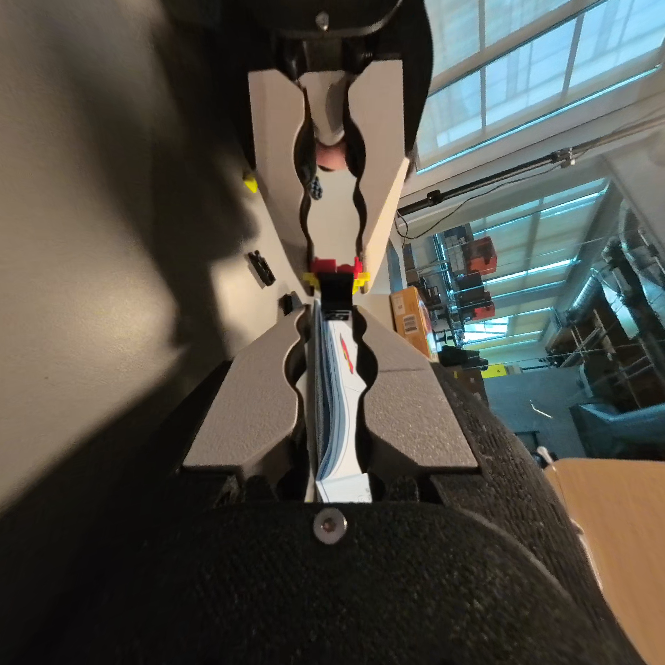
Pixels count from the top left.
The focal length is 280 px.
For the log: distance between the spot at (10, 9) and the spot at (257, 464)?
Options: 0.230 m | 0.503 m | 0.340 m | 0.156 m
0.156 m
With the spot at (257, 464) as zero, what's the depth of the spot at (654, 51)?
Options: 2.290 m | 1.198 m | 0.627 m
2.290 m
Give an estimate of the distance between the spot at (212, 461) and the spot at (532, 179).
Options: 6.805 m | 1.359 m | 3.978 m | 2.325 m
3.978 m
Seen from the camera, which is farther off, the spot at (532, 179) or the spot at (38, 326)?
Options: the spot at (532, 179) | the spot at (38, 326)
the spot at (532, 179)
